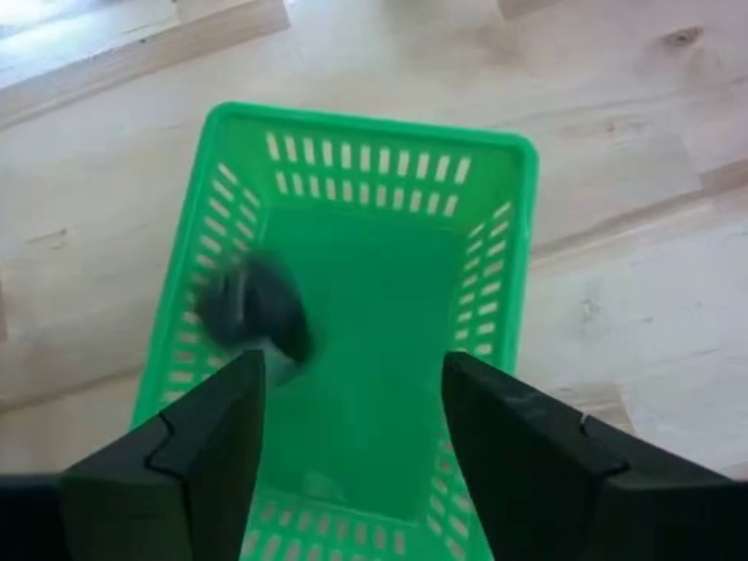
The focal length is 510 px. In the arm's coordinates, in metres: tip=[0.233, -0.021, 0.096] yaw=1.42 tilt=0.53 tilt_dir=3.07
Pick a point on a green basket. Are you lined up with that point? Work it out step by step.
Green basket: at (387, 204)
Where the gripper would land: (347, 373)
Gap right in the image ≈ 0.017 m
Gap up in the image ≈ 0.071 m
Image right, in the arm's axes = (cos(yaw), sin(yaw)) = (cos(1.42), sin(1.42)) = (0.150, 0.989)
Image up, in the arm's axes = (-sin(yaw), cos(yaw)) = (-0.989, 0.150)
Move = gap right × image right + gap up × image up = 0.017 × (0.150, 0.989) + 0.071 × (-0.989, 0.150) = (-0.068, 0.027) m
Target = tip + move = (0.233, -0.021) + (-0.068, 0.027) = (0.165, 0.006) m
Length of the move = √((-0.068)² + 0.027²) = 0.073 m
Lined up (within 0.02 m)? 0.073 ≥ 0.02, so no
